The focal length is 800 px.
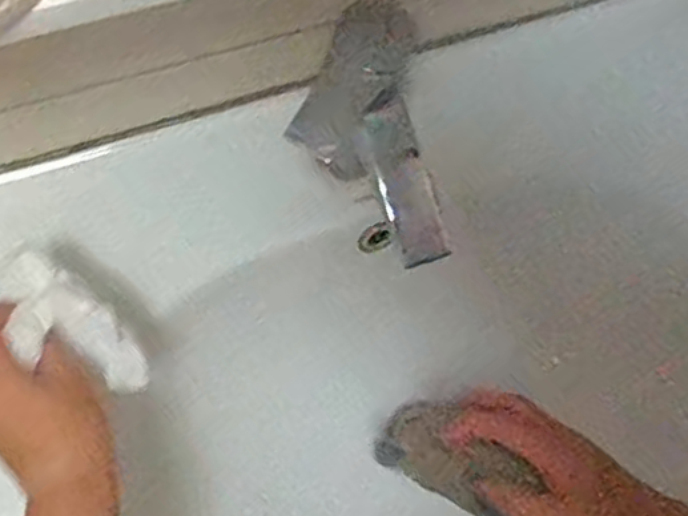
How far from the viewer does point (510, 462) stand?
48.7cm

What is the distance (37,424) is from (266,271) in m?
0.283

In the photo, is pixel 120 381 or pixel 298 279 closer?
pixel 120 381

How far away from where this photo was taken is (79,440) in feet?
1.379

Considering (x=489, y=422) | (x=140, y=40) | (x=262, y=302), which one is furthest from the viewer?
(x=262, y=302)

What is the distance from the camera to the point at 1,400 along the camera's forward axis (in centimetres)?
41.9

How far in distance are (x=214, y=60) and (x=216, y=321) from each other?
0.698 feet

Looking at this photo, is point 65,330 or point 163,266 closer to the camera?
point 65,330

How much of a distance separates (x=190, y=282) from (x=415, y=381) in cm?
20.8

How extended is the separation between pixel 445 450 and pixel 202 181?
29.2 cm

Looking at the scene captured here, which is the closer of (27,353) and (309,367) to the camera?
(27,353)

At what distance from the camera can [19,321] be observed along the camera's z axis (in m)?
0.451

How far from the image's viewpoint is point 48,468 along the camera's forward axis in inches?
16.18

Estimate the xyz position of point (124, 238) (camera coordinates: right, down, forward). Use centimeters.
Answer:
(-17.6, -1.6, 63.8)

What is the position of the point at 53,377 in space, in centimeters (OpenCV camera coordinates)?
(-15.7, 6.5, 42.9)

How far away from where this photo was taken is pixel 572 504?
1.559 feet

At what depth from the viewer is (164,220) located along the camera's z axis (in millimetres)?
647

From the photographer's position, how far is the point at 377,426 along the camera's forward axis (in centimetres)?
68.8

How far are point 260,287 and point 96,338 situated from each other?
0.715 feet

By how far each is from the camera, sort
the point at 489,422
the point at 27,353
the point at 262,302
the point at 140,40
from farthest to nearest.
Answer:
1. the point at 262,302
2. the point at 140,40
3. the point at 489,422
4. the point at 27,353

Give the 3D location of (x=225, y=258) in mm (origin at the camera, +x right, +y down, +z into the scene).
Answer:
(-98, 1, 663)

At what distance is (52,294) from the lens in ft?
1.525

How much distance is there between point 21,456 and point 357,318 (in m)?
0.328
